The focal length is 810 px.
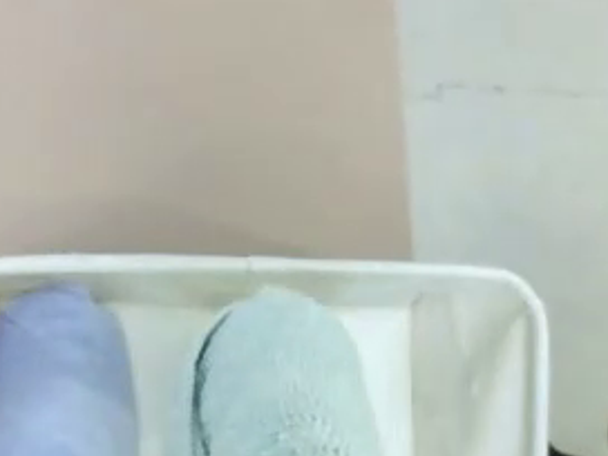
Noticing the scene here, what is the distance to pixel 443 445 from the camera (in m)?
0.44

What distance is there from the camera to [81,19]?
0.48m

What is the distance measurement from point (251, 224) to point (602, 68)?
4.391 feet

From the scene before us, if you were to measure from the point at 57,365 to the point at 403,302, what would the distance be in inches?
7.82

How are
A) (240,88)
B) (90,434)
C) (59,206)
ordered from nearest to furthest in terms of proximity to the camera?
1. (90,434)
2. (59,206)
3. (240,88)

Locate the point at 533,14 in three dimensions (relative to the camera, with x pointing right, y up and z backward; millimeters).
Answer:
(460, 442, -1576)

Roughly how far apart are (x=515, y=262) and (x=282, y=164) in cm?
108.2

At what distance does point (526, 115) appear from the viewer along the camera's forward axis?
5.052 ft

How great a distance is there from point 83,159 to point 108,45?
73 mm

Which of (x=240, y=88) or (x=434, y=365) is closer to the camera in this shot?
(x=434, y=365)

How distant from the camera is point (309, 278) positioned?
357mm

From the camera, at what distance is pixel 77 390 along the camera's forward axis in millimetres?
378

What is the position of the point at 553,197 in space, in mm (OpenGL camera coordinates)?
(482, 67, -1533)

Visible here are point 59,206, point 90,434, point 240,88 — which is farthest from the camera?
point 240,88

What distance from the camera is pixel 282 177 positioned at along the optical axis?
19.44 inches

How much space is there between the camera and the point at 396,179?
0.51m

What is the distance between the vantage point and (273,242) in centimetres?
48.7

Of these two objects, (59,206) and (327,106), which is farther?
(327,106)

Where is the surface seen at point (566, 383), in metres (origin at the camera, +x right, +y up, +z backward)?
(0.508, -0.289, -1.492)

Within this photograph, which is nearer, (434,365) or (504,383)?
(504,383)

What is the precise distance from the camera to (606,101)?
5.241ft

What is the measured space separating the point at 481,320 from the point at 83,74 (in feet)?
0.89

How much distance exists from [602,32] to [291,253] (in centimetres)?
136.9
